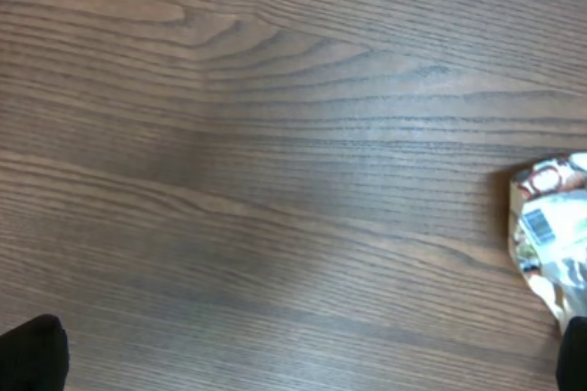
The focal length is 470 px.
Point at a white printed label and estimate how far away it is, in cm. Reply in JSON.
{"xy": [563, 221], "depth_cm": 30.3}
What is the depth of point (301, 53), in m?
0.323
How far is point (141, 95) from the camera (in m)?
0.324
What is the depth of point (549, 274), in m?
0.307
